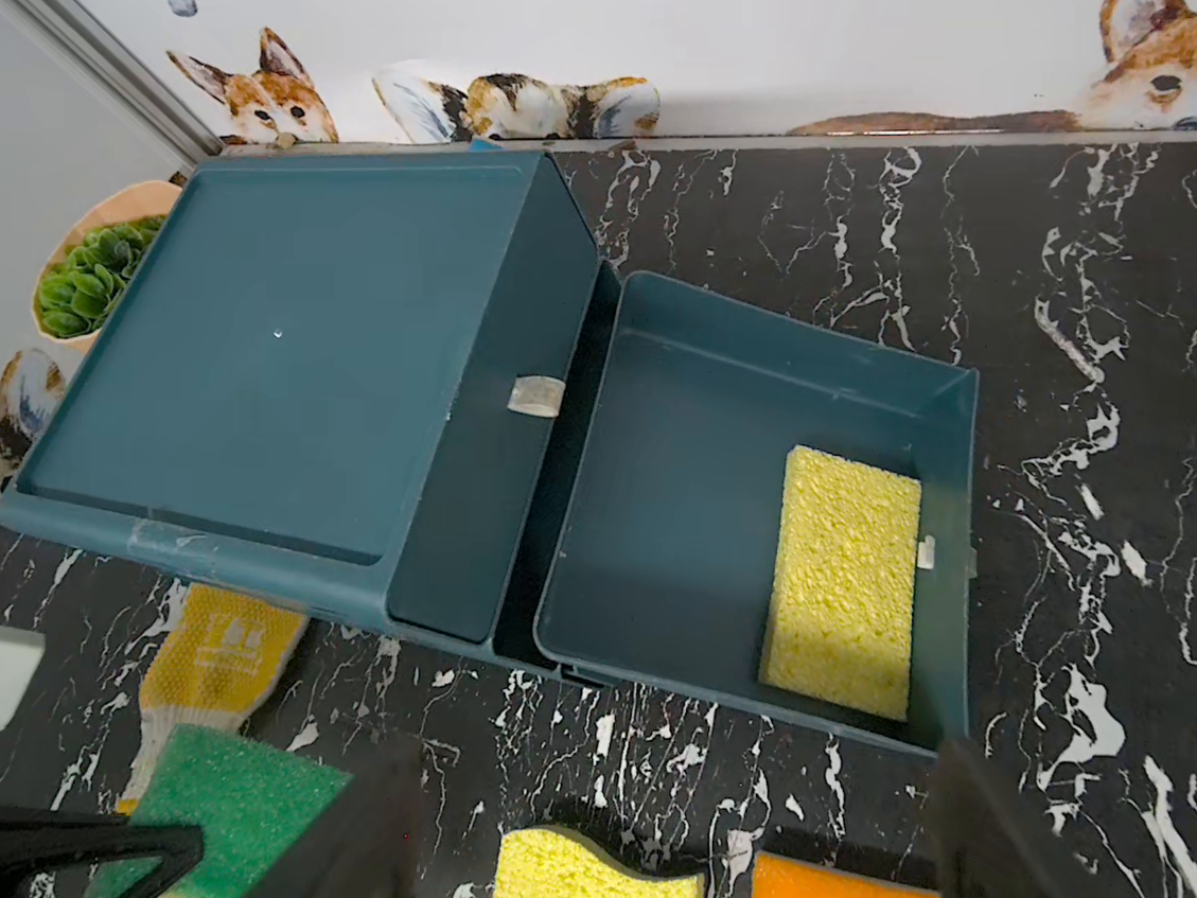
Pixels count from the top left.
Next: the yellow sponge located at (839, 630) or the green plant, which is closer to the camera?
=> The yellow sponge, by the look of it.
